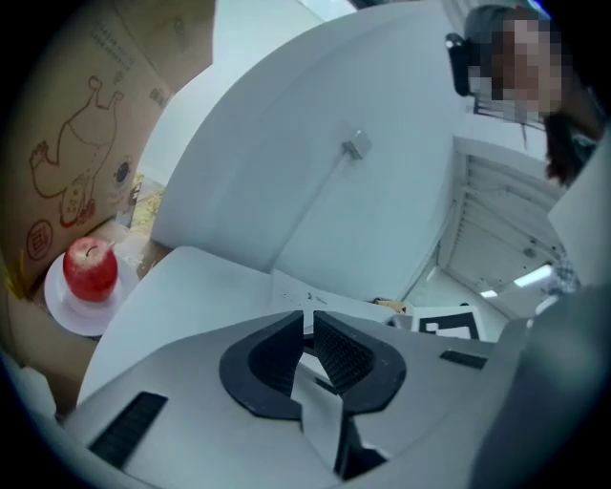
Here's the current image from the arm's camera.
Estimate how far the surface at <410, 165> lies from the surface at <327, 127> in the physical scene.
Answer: 56.6 cm
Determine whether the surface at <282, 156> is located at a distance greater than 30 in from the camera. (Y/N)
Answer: N
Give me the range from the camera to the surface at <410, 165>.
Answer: 62.9 cm
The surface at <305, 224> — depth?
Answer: 47.9 cm
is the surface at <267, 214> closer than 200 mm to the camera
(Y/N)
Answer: N
